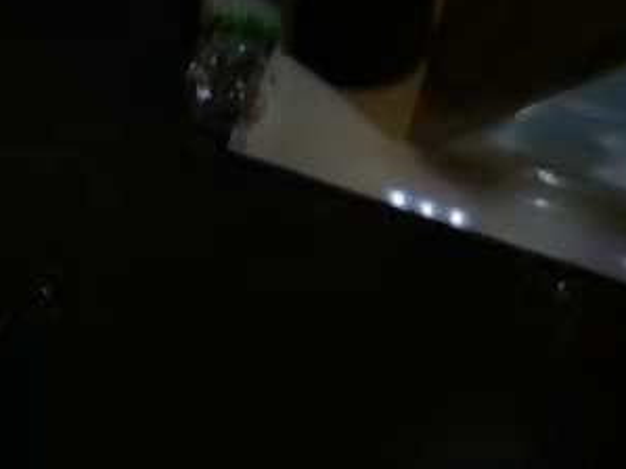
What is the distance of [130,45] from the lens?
2.145 ft

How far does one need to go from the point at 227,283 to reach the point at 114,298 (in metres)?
0.09

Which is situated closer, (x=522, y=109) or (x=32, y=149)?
(x=522, y=109)

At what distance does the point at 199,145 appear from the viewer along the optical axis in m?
0.66

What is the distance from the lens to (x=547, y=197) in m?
0.69

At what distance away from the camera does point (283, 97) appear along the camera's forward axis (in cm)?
66.5

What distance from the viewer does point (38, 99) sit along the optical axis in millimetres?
646

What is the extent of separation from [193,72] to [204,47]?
0.81 inches

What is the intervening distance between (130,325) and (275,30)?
247 millimetres

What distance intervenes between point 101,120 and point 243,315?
18.7 centimetres

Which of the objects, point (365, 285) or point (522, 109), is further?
point (365, 285)

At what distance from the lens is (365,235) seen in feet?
2.20

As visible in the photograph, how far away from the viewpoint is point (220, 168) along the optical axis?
0.66 meters

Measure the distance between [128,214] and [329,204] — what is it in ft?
0.51

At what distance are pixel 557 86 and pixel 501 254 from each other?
11.52 inches

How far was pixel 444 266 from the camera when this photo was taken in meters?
0.68

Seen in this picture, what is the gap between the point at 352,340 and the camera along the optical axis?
26.25 inches

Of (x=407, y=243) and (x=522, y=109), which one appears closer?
(x=522, y=109)

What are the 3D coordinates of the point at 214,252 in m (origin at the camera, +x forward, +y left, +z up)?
(0.655, 0.076, -0.014)

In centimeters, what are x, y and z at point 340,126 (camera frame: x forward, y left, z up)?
(67.0, -2.1, 8.5)

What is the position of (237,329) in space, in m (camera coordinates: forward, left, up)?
(0.655, 0.058, -0.073)
